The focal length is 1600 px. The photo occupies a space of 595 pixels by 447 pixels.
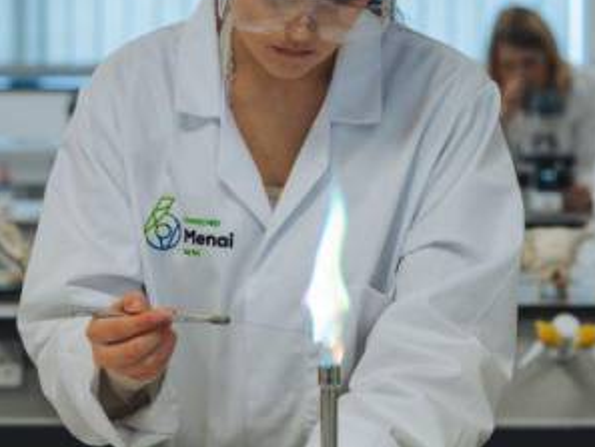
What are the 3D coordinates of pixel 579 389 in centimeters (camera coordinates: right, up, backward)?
(49, -29, -280)

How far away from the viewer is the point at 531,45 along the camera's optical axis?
5.01 m

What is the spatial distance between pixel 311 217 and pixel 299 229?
0.02m

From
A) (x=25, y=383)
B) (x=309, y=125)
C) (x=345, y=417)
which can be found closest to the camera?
(x=345, y=417)

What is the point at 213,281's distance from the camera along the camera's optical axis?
71.5 inches

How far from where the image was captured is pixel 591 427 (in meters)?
2.75

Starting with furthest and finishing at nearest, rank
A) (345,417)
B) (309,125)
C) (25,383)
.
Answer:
(25,383) > (309,125) > (345,417)

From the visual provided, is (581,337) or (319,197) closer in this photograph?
(319,197)

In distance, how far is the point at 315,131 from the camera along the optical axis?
1.82 metres

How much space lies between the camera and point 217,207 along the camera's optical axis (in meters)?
1.81

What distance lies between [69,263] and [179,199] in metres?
0.16

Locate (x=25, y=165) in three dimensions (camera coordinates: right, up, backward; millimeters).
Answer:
(-803, 171, -4707)

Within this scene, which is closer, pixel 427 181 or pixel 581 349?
pixel 427 181

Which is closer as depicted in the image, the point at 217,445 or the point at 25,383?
the point at 217,445

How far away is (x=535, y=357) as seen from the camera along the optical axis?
2.79 metres

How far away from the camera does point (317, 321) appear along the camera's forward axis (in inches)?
55.8

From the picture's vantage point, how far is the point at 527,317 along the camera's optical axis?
9.32ft

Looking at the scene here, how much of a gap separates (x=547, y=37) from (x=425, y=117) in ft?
11.2

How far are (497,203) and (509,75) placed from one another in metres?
3.29

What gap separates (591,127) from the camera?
5190mm

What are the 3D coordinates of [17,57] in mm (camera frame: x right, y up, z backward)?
(-1292, 765, -7324)

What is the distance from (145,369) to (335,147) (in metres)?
0.40

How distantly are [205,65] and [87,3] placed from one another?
18.3 ft
